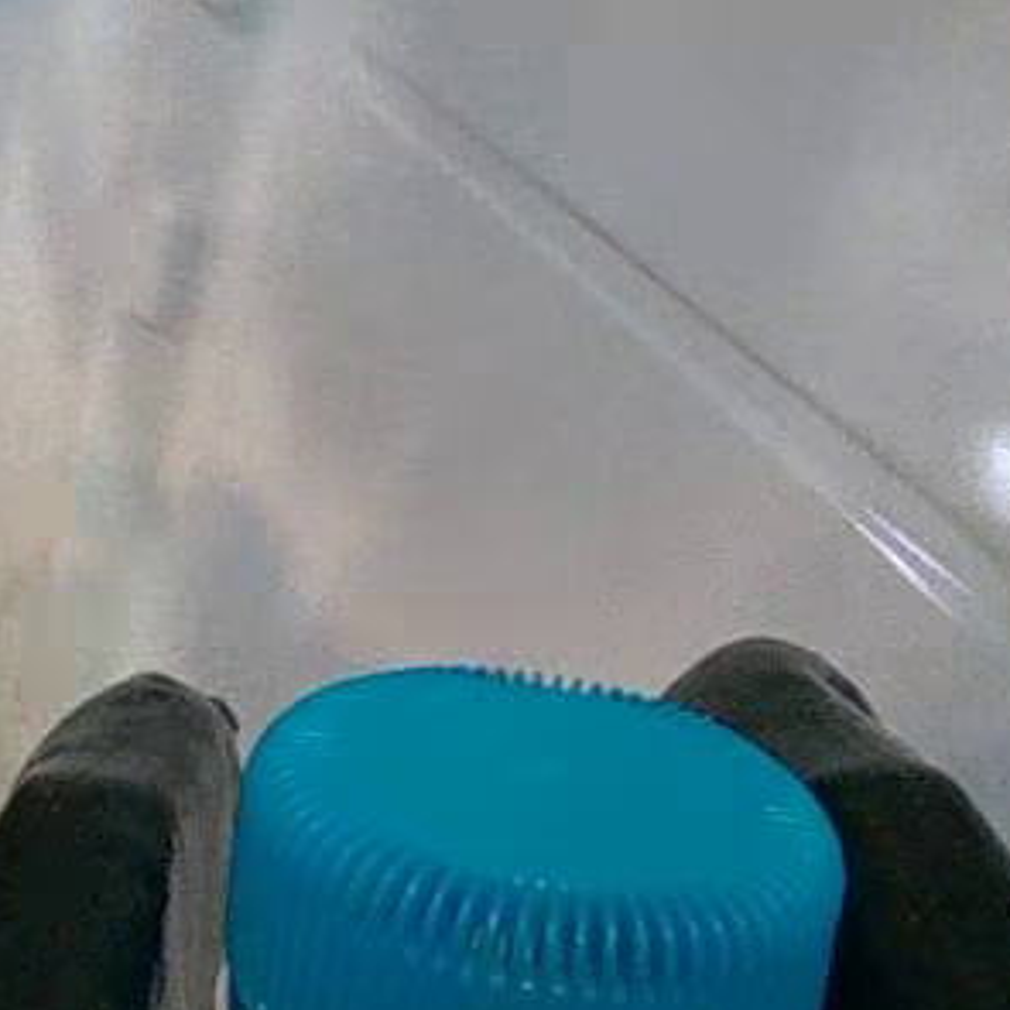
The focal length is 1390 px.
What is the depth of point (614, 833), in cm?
6.6
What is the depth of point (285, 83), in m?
0.302
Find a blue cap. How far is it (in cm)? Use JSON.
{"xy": [528, 926], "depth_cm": 6.1}
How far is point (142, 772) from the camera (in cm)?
7.4
